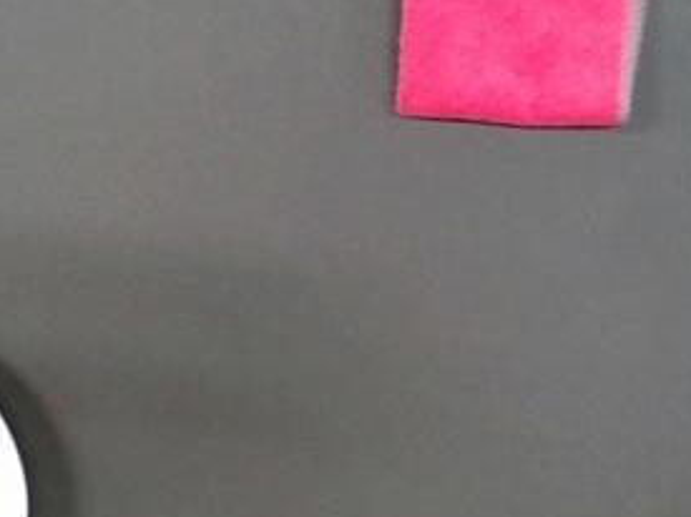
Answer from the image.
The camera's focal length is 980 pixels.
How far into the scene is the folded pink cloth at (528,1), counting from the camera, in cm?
51.4 centimetres
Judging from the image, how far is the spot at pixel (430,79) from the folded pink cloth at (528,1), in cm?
6.3 centimetres
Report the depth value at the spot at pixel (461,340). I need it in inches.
22.7 inches
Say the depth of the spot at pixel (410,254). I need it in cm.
57.0 centimetres
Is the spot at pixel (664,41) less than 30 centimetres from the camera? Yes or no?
no
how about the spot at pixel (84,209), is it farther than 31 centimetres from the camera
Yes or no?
yes
